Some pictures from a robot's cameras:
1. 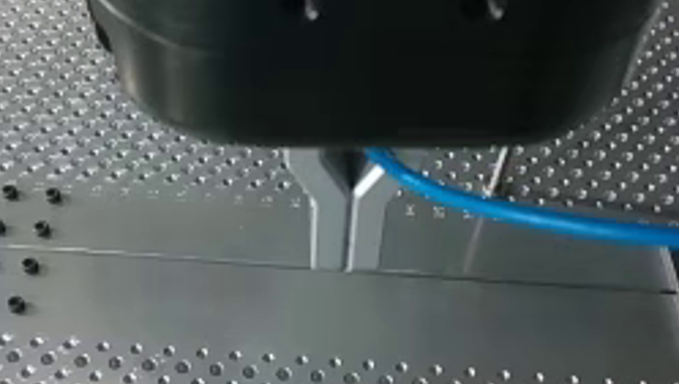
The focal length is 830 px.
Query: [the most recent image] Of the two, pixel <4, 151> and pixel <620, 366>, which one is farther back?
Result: pixel <4, 151>
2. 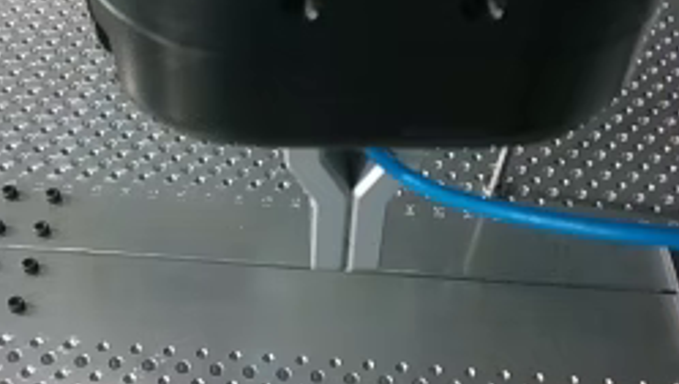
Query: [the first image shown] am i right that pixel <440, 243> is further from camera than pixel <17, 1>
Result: no
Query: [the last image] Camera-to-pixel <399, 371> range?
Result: 49.8 centimetres
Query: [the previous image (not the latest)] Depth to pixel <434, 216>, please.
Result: 57.6 centimetres
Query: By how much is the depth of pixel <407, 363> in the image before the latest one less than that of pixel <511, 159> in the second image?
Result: 11.7 centimetres
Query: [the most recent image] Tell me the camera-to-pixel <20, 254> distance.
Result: 52.8 centimetres
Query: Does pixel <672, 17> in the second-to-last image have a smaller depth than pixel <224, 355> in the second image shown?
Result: no
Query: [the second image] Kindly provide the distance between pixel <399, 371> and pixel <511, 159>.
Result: 19.7 centimetres
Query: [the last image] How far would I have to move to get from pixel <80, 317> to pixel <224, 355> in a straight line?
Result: 9.4 centimetres
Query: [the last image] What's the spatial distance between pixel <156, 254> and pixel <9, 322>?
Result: 10.0 centimetres
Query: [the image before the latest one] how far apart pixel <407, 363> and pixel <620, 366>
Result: 12.8 centimetres
